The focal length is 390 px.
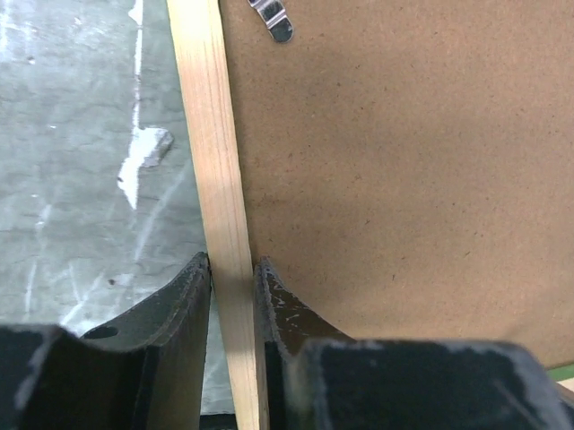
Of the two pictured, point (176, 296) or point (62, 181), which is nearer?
point (176, 296)

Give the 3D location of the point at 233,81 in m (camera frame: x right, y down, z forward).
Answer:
(-0.019, -0.046, 0.132)

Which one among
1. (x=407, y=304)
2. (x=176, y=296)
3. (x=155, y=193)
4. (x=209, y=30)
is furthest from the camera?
(x=407, y=304)

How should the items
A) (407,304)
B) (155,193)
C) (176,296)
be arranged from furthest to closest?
1. (407,304)
2. (155,193)
3. (176,296)

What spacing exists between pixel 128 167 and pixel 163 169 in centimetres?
1.3

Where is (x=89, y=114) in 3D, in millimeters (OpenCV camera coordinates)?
(-68, -35, 127)

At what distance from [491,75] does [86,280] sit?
0.175 meters

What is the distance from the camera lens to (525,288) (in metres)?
0.190

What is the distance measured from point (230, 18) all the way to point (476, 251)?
139mm

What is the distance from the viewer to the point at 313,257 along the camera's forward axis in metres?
0.158

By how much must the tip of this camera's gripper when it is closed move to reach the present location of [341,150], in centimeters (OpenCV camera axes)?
(4.1, -4.3, 0.1)

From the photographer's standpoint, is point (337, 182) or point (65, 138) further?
point (337, 182)

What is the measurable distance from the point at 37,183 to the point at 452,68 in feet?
0.516

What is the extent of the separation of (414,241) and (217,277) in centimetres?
9.1

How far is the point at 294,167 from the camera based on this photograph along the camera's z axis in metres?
0.146

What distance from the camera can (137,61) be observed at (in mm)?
126

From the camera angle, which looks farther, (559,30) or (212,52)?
(559,30)

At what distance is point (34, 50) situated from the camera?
117 mm

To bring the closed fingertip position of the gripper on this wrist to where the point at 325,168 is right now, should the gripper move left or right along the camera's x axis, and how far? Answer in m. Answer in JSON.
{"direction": "right", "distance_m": 0.035}

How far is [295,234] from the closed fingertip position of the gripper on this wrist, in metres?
0.027

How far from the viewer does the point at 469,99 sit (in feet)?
0.508

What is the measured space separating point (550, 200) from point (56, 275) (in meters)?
0.208

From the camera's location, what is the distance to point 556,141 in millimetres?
170

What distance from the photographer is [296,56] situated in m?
0.135

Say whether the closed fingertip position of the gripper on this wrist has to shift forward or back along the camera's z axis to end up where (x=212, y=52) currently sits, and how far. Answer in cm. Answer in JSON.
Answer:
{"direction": "back", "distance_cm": 2.5}

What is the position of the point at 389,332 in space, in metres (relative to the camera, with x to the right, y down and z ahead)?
(0.046, 0.053, 0.179)

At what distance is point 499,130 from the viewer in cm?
16.2
